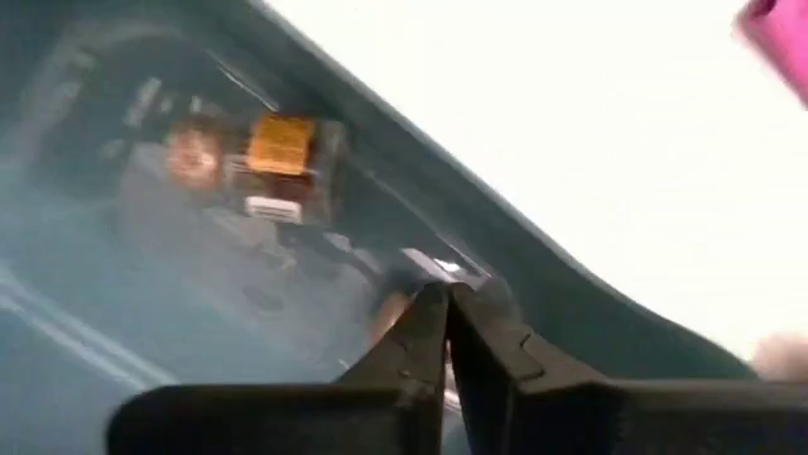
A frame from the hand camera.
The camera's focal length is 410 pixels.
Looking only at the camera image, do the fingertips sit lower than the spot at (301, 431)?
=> no
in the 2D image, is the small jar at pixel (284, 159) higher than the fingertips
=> yes
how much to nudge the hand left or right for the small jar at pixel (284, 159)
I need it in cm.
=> 5.7 left
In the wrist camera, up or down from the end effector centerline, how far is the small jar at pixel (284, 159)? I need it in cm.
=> 2.6 up
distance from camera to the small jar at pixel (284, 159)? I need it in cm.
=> 15.1
